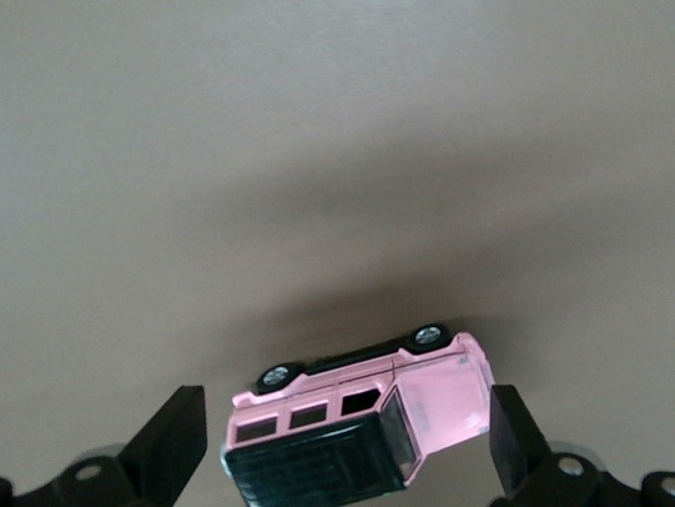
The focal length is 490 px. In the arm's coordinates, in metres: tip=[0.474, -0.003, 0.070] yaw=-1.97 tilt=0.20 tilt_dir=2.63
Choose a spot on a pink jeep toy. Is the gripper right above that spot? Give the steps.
Pink jeep toy: pixel (335, 431)
Where the gripper would land: (361, 294)
Gap right in the picture ~ -0.010 m
Gap up in the picture ~ -0.039 m
Picture right, in the arm's axes = (cos(yaw), sin(yaw)) = (cos(-1.97), sin(-1.97)) = (-0.389, -0.921)
Picture up, in the arm's axes = (-sin(yaw), cos(yaw)) = (0.921, -0.389)
Move = gap right * picture right + gap up * picture up = -0.010 * (-0.389, -0.921) + (-0.039) * (0.921, -0.389) = (-0.032, 0.024) m
Target = tip + move = (0.474, -0.003) + (-0.032, 0.024) = (0.442, 0.021) m
Distance to move = sqrt((-0.032)**2 + 0.024**2) = 0.040 m
Lined up (within 0.02 m)? 0.040 >= 0.02, so no
